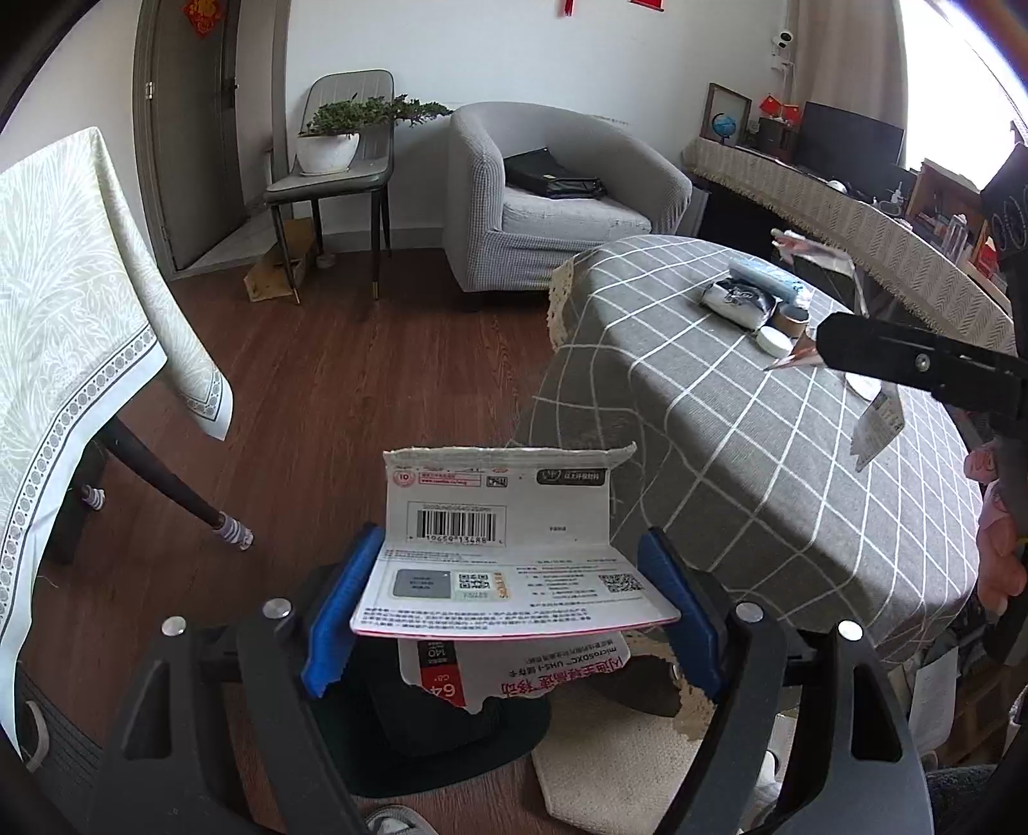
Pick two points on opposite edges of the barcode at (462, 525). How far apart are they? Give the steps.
True size ≈ 2.4 cm
Edge pixels: (416, 524), (496, 527)
Size in pixels = sqrt((496 - 416)^2 + (527 - 524)^2) = 80 px
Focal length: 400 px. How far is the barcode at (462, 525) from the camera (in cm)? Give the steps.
Depth = focal length * true size / size in pixels = 400 * 2.4 / 80 = 12.0 cm
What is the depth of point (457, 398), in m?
0.939
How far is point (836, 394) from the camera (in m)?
0.225
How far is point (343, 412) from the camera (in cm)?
87.2
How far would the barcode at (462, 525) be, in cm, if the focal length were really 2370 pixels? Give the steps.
Depth = focal length * true size / size in pixels = 2370 * 2.4 / 80 = 71.1 cm
